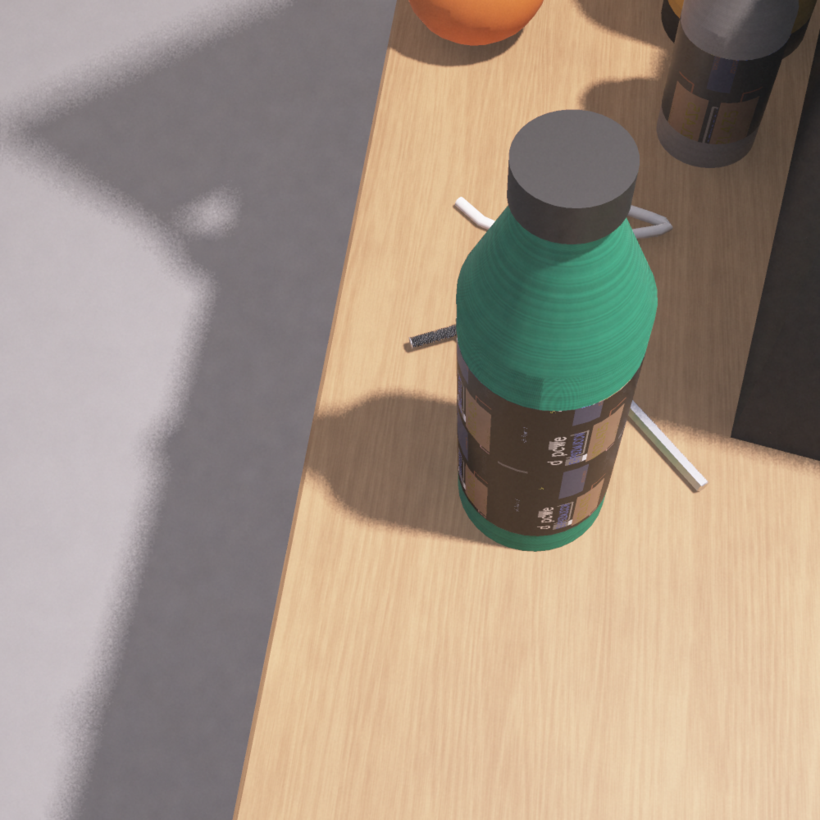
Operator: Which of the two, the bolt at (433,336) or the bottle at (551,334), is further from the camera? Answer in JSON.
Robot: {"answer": "bolt"}
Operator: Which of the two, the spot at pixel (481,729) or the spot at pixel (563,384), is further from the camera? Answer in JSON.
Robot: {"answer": "spot at pixel (481,729)"}
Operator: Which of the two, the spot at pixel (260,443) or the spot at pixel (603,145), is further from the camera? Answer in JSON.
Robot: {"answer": "spot at pixel (260,443)"}
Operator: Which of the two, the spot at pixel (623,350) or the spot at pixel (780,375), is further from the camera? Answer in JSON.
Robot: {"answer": "spot at pixel (780,375)"}
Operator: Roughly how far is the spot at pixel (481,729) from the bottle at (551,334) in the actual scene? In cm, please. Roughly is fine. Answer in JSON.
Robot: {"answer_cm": 15}
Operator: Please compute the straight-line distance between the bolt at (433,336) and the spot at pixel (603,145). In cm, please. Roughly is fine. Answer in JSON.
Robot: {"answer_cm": 18}
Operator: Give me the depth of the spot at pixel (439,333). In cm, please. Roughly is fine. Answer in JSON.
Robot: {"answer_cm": 43}
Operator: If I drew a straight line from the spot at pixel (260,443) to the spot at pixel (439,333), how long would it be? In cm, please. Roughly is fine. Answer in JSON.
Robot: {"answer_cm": 88}
